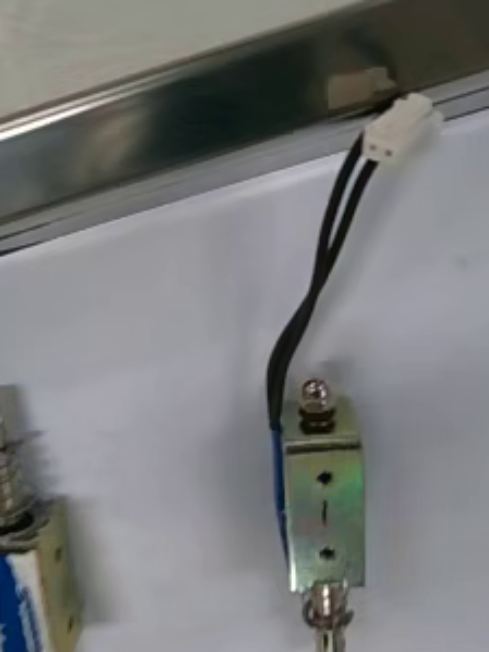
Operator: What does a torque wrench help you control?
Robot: It helps you control how tightly a bolt or nut is fastened.
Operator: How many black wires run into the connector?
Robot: Two wires
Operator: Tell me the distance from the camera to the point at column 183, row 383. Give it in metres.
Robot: 0.148 m
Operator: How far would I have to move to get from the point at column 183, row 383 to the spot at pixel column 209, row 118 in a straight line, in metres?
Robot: 0.057 m
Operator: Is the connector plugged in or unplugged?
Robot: Unplugged
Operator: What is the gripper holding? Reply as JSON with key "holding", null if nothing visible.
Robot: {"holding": null}
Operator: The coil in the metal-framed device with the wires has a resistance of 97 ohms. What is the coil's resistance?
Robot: The coil's resistance is 97 ohms.
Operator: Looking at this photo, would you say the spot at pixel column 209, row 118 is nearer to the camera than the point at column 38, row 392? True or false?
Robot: true
